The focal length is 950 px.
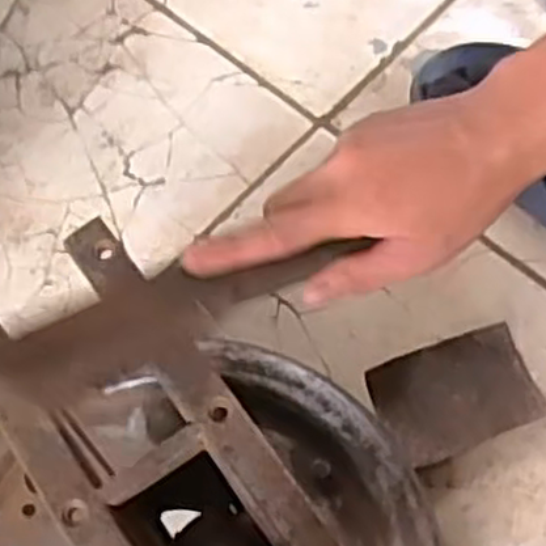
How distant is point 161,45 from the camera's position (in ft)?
2.469

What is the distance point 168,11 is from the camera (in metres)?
0.766

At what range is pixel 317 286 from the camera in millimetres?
461

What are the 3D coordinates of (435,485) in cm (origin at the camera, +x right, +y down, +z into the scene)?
(10.2, 13.4, 59.8)

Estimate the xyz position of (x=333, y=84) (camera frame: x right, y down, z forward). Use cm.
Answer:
(4.5, -14.2, 73.4)

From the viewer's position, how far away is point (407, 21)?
0.757 metres

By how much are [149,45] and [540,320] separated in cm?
36.5

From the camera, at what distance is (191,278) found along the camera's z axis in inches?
17.14

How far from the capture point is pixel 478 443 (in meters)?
0.598

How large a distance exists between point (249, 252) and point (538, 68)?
14.9cm

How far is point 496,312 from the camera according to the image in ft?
2.132

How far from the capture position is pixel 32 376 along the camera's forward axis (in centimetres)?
38.6

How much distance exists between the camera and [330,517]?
562 mm

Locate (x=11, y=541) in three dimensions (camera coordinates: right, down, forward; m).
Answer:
(-0.161, 0.165, 0.570)
